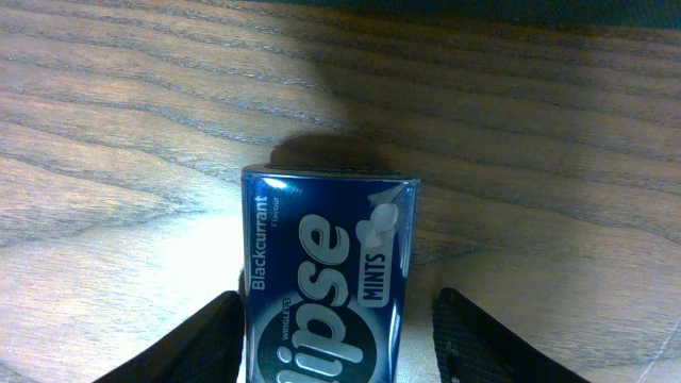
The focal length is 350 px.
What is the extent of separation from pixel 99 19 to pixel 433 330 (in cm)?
12.7

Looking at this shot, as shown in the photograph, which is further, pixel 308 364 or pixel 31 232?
pixel 31 232

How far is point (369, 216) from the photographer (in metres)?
0.072

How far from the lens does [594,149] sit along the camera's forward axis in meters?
0.090

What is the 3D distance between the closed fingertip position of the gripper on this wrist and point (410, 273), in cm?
2.4

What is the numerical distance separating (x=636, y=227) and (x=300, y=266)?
3.56 inches

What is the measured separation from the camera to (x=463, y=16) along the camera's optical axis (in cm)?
8.8

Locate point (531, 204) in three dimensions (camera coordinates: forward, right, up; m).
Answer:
(0.093, 0.053, -0.004)

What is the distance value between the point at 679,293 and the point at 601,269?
21 millimetres

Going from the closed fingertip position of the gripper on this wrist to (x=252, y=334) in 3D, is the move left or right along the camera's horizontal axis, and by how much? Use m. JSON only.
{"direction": "left", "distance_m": 0.019}

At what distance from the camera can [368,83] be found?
0.301 ft

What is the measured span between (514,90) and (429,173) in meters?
0.031

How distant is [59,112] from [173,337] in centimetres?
7.6

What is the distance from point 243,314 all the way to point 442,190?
6.5cm

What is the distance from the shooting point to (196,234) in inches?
3.92

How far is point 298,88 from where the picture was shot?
0.093 metres

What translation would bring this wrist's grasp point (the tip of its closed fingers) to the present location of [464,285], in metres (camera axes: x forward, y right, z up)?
(0.002, 0.036, 0.008)

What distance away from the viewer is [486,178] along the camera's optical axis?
0.093 meters

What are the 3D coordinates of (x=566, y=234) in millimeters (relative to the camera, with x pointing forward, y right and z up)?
(93, 63, -12)

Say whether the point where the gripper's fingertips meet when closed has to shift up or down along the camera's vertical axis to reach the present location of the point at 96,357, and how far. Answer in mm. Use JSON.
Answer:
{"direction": "down", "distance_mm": 17}

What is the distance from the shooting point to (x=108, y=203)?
10.0 cm

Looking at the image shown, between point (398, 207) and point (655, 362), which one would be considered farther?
point (655, 362)

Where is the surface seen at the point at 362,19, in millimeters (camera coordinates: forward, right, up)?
(90, 7, 45)

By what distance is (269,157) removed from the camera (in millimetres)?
96
